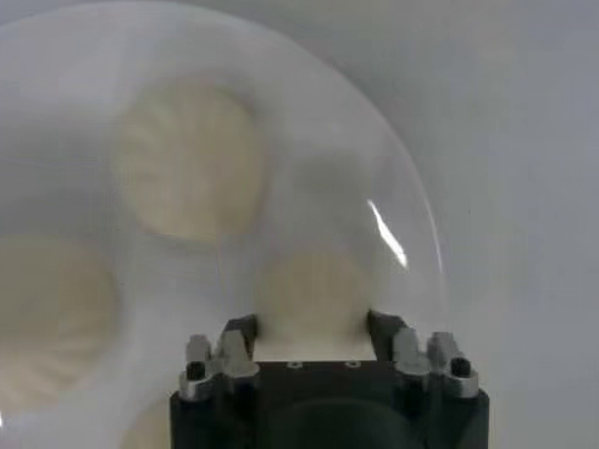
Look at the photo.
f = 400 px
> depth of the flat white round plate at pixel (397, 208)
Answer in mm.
253 millimeters
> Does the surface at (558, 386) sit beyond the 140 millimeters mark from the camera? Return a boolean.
true
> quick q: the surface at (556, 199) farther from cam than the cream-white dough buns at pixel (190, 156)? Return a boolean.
true
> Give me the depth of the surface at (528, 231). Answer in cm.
31.4 centimeters
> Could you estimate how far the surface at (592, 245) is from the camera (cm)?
33.8 centimeters
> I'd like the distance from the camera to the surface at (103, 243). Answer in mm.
212 millimeters
